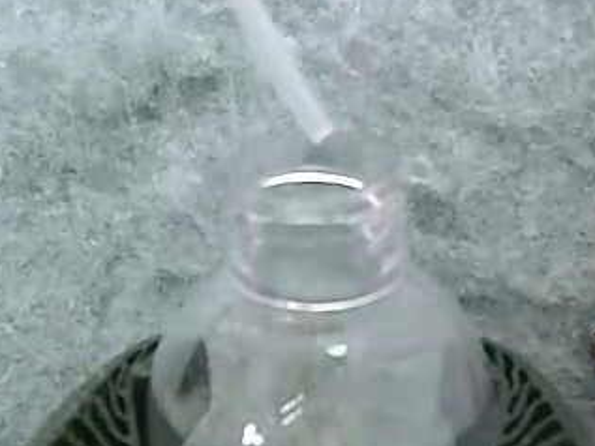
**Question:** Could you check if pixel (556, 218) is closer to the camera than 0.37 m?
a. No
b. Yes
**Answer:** b.

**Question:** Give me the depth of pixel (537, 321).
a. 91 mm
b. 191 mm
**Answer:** b.

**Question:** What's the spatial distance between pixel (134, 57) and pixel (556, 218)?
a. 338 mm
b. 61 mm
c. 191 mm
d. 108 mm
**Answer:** d.

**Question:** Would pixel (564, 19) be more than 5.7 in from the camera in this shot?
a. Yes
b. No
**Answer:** a.

